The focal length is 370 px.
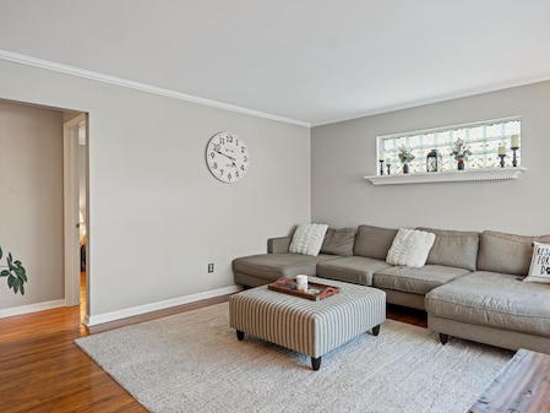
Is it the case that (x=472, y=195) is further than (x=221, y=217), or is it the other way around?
(x=221, y=217)

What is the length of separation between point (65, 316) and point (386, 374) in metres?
3.41

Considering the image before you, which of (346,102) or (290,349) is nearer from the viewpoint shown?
(290,349)

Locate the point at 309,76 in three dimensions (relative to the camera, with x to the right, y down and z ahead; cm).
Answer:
(35, -128, 358)

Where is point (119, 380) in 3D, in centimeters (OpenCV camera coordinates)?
(-102, 116, 259)

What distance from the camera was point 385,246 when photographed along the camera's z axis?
4.51 m

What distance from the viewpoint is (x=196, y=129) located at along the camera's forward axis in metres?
4.48

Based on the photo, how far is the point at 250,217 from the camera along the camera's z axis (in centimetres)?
506

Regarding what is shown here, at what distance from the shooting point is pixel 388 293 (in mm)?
3690

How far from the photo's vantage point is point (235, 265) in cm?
478

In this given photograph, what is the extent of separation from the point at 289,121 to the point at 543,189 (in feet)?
11.2

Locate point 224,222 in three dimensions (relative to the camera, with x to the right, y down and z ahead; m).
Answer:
(-0.62, 0.20, 4.78)

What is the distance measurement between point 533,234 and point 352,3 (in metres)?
2.98

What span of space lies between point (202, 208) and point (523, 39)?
3639 millimetres

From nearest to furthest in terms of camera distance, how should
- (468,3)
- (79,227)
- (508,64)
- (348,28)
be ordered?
(468,3) < (348,28) < (508,64) < (79,227)

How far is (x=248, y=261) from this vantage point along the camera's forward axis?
15.1 feet

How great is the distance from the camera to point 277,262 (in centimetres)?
445

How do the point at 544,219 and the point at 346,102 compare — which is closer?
the point at 544,219

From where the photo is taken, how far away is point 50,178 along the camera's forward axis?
4.60 meters

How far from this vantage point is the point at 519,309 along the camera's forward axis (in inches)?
95.7

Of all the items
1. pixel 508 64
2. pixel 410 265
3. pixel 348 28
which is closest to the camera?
pixel 348 28

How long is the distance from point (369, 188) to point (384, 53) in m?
2.33

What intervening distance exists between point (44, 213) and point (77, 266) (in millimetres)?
708
